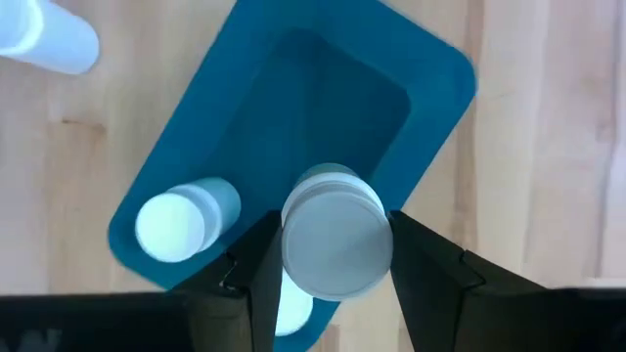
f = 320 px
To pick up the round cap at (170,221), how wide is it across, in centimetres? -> 3.3 centimetres.
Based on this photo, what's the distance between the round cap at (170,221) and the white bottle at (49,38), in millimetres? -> 134 millimetres.
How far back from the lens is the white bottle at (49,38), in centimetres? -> 18.4 centimetres.
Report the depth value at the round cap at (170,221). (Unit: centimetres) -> 15.8 centimetres.
